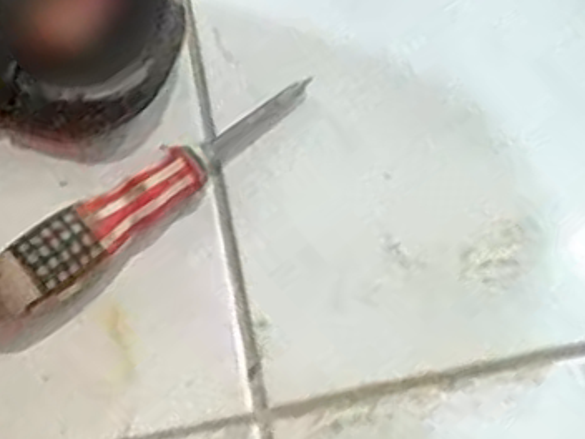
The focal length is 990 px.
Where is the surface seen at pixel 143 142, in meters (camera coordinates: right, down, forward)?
(-0.073, -0.038, 0.492)

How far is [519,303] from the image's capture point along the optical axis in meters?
0.424

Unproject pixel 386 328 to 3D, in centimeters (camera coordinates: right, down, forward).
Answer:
(4.1, 4.8, 43.3)

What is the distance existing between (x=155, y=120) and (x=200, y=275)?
0.099 metres

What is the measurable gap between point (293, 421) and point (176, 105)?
175 mm

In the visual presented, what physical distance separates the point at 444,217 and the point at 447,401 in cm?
8.4

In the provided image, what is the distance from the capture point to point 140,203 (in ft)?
1.430

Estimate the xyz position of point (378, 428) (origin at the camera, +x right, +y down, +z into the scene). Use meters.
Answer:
(0.035, 0.086, 0.406)

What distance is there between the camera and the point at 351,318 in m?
0.435

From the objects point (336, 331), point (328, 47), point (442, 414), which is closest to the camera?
point (442, 414)

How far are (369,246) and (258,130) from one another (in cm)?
8.9

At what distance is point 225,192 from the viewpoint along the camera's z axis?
466 mm

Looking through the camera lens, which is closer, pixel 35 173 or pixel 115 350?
pixel 115 350

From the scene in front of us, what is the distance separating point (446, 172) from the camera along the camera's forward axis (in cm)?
45.1

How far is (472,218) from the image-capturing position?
0.435 meters

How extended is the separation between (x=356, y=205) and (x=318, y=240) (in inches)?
0.94

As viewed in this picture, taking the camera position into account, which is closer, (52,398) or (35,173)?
(52,398)

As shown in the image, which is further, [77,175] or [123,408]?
[77,175]

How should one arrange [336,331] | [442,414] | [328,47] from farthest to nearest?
1. [328,47]
2. [336,331]
3. [442,414]

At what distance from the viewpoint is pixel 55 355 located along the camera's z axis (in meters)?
0.431

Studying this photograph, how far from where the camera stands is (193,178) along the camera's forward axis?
1.481 ft

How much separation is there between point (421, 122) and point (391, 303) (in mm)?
93

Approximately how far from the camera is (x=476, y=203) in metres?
0.437
